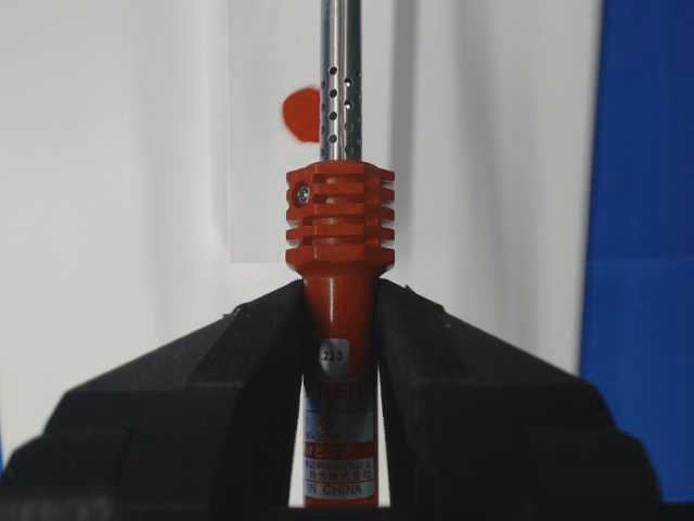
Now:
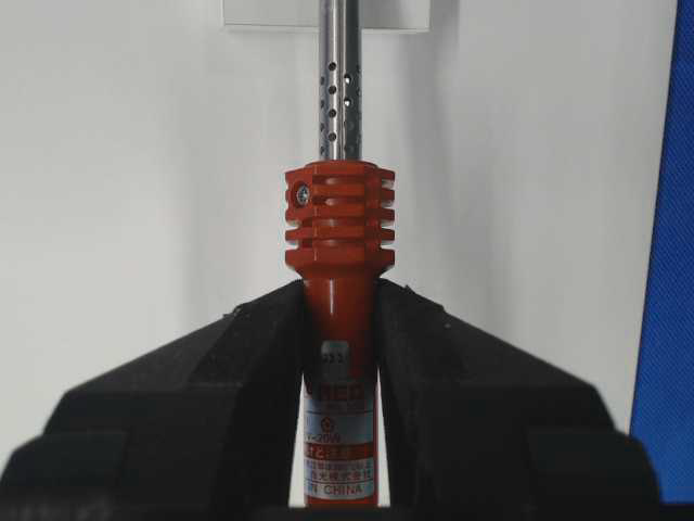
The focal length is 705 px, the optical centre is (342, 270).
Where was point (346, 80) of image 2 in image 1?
moved
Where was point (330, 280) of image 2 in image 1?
moved
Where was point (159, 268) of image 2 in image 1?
hidden
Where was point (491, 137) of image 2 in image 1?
hidden
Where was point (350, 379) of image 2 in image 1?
moved
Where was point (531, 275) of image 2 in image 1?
hidden
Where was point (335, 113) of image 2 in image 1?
moved
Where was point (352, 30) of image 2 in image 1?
moved
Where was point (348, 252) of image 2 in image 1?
moved
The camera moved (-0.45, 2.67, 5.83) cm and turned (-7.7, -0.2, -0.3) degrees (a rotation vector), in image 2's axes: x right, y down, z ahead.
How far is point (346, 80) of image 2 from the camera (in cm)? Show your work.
Match in image 1: it moved, so can't triangulate
Estimated depth ≈ 15.5 cm
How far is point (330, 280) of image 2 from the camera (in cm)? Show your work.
Match in image 1: it moved, so can't triangulate
Estimated depth ≈ 14.8 cm
